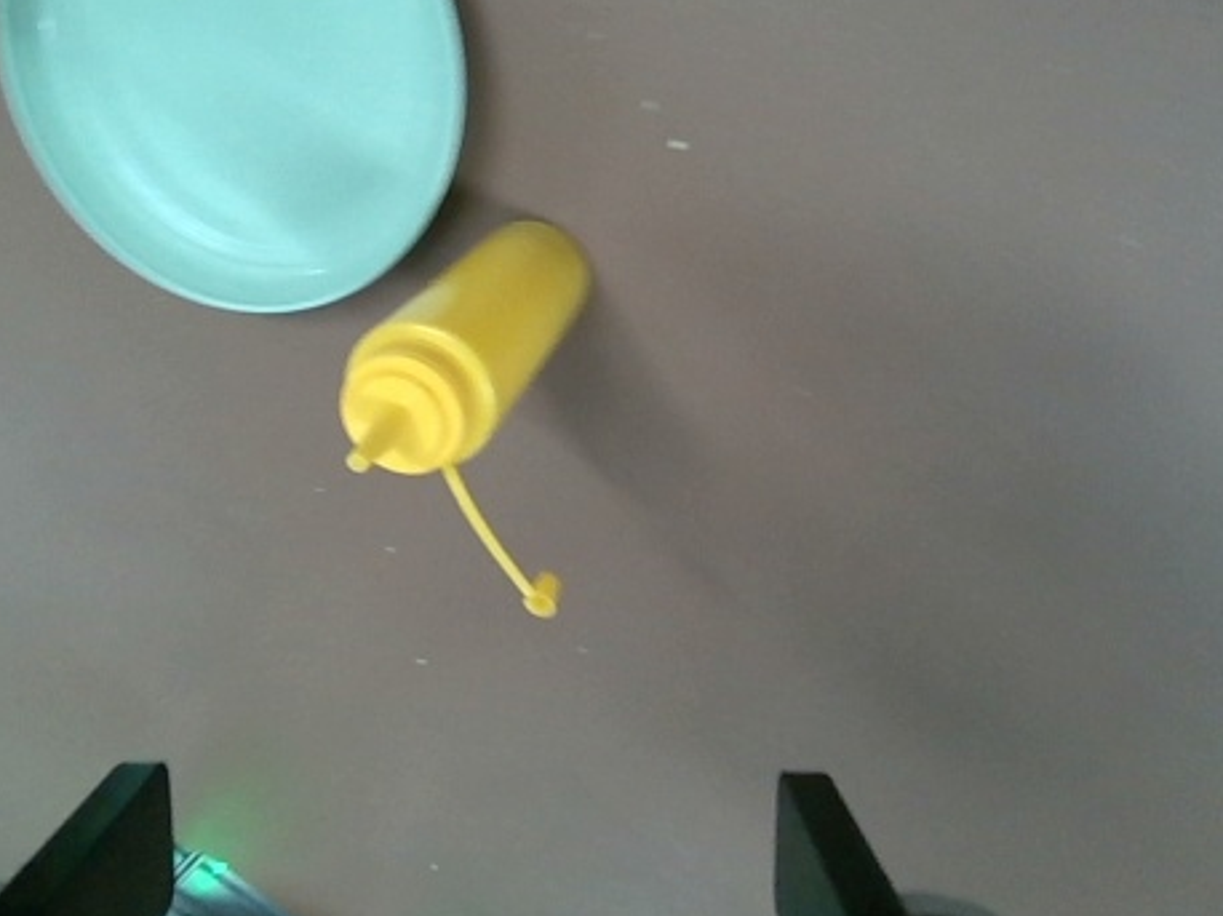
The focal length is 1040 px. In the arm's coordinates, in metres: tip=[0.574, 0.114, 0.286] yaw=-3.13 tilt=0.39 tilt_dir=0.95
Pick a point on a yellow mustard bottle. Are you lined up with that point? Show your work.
Yellow mustard bottle: at (465, 348)
Spot straight below the gripper: (681, 280)
Offset right in the image ≈ -0.051 m
Offset up in the image ≈ 0.015 m (measured parallel to the ground, though from here the point appears below the landing spot)
Image right, in the arm's axes = (cos(yaw), sin(yaw)) = (cos(-3.13), sin(-3.13)) = (-1.000, -0.012)
Image up, in the arm's axes = (-sin(yaw), cos(yaw)) = (0.012, -1.000)
Move = offset right × image right + offset up × image up = -0.051 × (-1.000, -0.012) + 0.015 × (0.012, -1.000) = (0.051, -0.014) m
Target = tip + move = (0.574, 0.114) + (0.051, -0.014) = (0.625, 0.100) m
Distance to move = √(0.051² + (-0.014)²) = 0.053 m
Lined up (within 0.02 m)? 0.053 ≥ 0.02, so no
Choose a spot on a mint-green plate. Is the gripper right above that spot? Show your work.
Mint-green plate: at (225, 44)
Spot straight below the gripper: (681, 280)
Offset right in the image ≈ -0.190 m
Offset up in the image ≈ 0.089 m
Image right, in the arm's axes = (cos(yaw), sin(yaw)) = (cos(-3.13), sin(-3.13)) = (-1.000, -0.012)
Image up, in the arm's axes = (-sin(yaw), cos(yaw)) = (0.012, -1.000)
Move = offset right × image right + offset up × image up = -0.190 × (-1.000, -0.012) + 0.089 × (0.012, -1.000) = (0.191, -0.087) m
Target = tip + move = (0.574, 0.114) + (0.191, -0.087) = (0.765, 0.027) m
Distance to move = √(0.191² + (-0.087)²) = 0.210 m
Lined up (within 0.02 m)? 0.210 ≥ 0.02, so no
